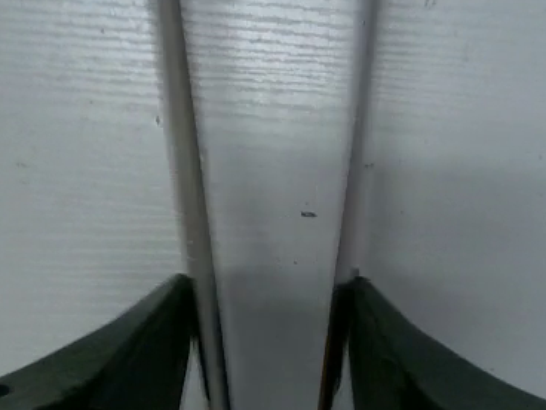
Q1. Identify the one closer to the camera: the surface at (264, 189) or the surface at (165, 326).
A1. The surface at (165, 326)

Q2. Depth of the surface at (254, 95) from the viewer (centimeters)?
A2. 16.6 centimeters

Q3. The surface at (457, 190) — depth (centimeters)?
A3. 16.5 centimeters

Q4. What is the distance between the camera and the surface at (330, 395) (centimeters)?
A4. 17.5 centimeters

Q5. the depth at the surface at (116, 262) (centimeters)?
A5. 17.4 centimeters

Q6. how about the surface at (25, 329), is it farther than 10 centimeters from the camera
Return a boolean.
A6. True

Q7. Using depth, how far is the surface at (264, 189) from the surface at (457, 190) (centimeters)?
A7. 5.5 centimeters

